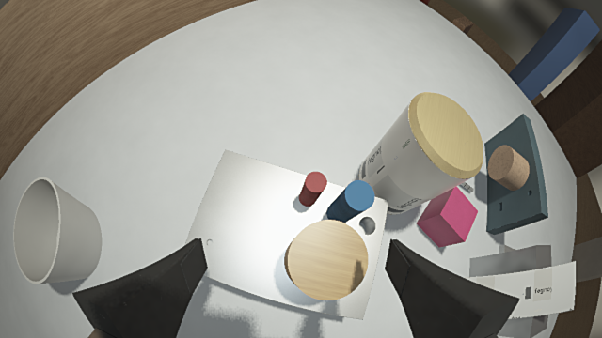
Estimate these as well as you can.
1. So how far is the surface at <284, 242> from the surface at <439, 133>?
13.2 cm
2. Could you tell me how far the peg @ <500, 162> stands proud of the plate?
3.9 cm
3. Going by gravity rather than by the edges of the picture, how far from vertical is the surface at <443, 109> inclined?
90°
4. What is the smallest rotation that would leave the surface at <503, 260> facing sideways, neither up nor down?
0°
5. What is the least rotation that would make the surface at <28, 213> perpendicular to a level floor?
6°
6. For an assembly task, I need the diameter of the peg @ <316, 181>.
1.4 cm
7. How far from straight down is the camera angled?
25°
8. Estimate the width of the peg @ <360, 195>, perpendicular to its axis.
1.9 cm
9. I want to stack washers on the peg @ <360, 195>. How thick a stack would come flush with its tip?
4.7 cm
